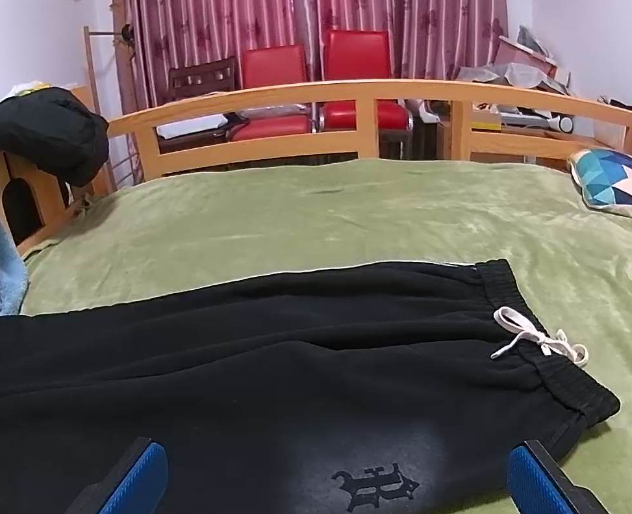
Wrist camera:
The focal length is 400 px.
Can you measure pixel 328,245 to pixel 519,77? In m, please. 1.721 m.
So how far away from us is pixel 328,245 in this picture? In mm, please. 731 mm.
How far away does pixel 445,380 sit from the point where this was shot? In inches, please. 15.4 in.
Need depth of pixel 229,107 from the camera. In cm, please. 108.1 cm.
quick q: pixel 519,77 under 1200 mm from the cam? No.
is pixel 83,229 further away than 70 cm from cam Yes.
